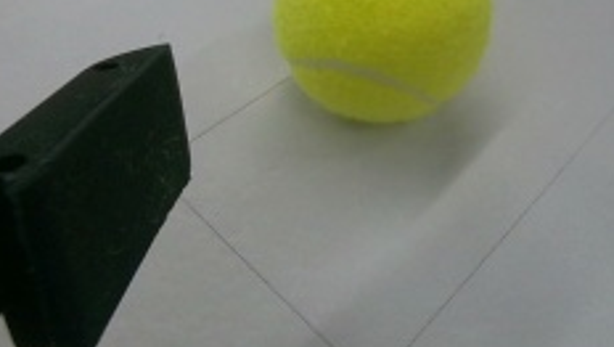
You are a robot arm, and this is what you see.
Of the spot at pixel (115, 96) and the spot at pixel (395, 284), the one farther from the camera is the spot at pixel (395, 284).
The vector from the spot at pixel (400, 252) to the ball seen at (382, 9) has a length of 66 millimetres.
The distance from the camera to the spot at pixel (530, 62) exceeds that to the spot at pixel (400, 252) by 45 millimetres.
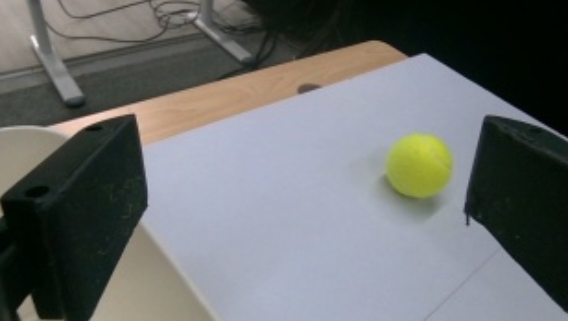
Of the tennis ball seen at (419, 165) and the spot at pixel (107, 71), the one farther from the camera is the spot at pixel (107, 71).
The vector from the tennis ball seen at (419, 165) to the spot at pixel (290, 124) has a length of 166 millimetres.
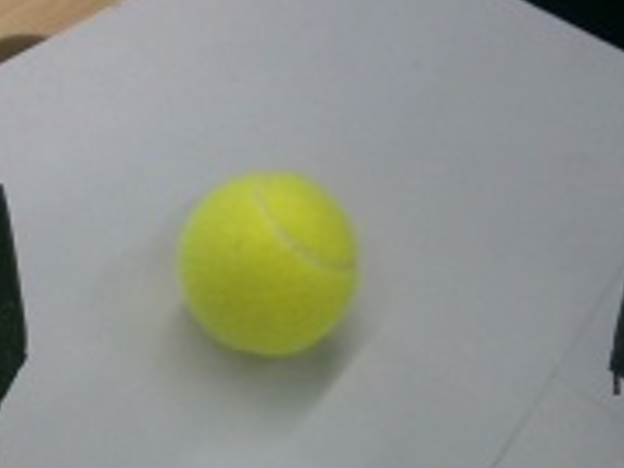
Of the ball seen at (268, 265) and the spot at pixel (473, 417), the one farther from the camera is the spot at pixel (473, 417).
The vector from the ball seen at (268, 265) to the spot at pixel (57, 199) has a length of 127 millimetres.
